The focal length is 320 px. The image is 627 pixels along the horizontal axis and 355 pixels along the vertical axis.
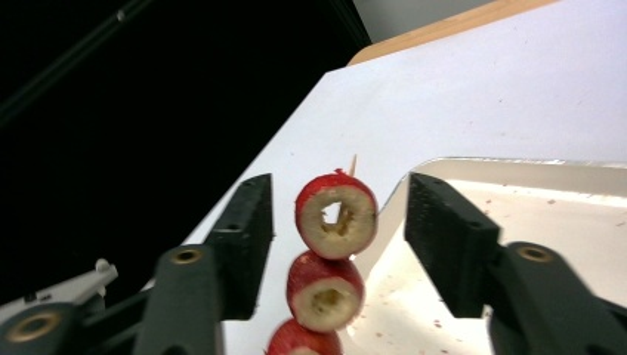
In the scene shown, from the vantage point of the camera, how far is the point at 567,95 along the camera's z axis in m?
0.225

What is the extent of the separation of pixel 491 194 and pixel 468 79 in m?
0.153

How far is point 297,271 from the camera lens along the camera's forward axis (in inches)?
4.69

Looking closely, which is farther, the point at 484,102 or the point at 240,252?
the point at 484,102

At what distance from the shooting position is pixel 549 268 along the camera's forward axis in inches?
2.51

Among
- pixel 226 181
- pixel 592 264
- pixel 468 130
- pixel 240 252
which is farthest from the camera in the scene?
pixel 226 181

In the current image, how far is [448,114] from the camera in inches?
11.56

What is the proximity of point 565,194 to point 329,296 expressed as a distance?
0.495 feet

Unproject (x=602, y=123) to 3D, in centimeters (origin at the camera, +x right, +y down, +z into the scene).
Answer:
(17.7, -3.3, 19.5)

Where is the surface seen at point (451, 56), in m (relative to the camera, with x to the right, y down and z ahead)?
(0.155, -0.134, 0.358)

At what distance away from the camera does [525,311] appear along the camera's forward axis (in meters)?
0.055

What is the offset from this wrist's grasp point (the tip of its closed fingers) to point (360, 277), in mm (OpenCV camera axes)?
(9, 31, 7)

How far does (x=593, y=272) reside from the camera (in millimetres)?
146

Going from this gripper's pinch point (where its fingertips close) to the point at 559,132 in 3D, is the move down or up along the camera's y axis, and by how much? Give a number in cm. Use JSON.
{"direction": "up", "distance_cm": 3.6}

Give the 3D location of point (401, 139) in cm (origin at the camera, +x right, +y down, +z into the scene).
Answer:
(8.7, -3.7, 31.6)

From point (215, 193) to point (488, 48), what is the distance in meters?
1.066

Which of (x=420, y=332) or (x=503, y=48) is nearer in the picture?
(x=420, y=332)

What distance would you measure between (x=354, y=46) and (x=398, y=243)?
55.92 inches

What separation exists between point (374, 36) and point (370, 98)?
128.0 centimetres

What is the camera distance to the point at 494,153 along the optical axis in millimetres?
232

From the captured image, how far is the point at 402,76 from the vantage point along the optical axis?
0.401 metres

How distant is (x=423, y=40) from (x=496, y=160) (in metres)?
0.321

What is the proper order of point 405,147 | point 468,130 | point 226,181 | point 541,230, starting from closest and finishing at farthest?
point 541,230 < point 468,130 < point 405,147 < point 226,181

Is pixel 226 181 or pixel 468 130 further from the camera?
pixel 226 181

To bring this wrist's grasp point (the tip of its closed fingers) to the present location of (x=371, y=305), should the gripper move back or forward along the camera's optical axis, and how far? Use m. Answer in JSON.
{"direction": "forward", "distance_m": 0.097}

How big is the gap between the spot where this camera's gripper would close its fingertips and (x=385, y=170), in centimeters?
19.6

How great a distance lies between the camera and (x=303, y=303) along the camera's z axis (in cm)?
11.6
